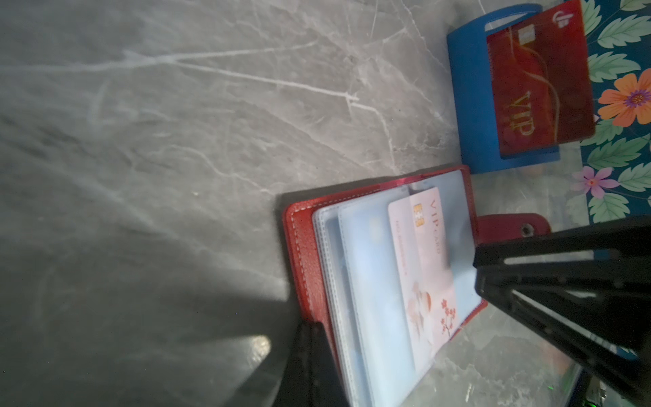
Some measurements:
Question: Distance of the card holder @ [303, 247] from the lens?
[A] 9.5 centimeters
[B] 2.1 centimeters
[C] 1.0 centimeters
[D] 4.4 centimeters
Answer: A

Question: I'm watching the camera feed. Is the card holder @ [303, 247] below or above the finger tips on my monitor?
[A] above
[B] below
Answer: A

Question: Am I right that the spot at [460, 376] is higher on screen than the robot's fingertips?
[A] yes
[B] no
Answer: B

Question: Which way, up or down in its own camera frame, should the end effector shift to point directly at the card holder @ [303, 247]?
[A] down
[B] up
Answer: B

